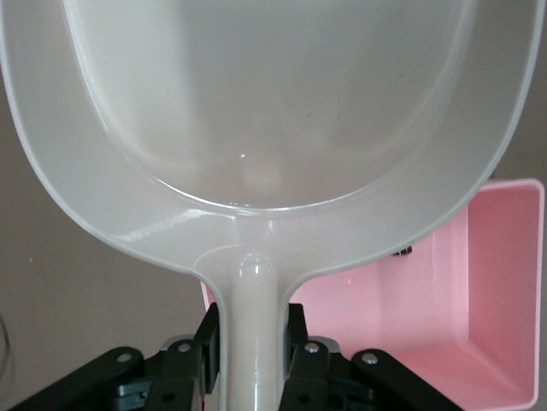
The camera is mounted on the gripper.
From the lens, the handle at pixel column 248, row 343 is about 13 cm away.
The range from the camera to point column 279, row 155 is 18 cm.
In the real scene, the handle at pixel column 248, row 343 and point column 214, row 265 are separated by 4 cm, point to point.
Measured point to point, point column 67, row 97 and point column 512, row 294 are 41 cm apart.
